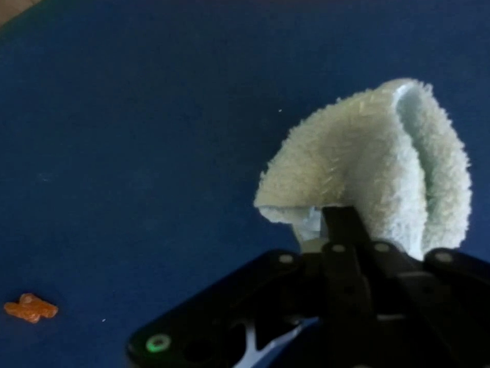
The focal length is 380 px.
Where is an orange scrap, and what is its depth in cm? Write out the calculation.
Pixel: (31, 308)
Edges: (26, 321), (35, 295)
Apparent size = sqrt((35 - 26)^2 + (321 - 295)^2) = 28 px
Actual size: about 2.1 cm
Distance from the camera = focal length * actual size / apparent size = 380 * 2.1 / 28 = 28.5 cm
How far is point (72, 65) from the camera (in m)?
0.27
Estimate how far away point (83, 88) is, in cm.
27.1
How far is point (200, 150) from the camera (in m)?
0.28
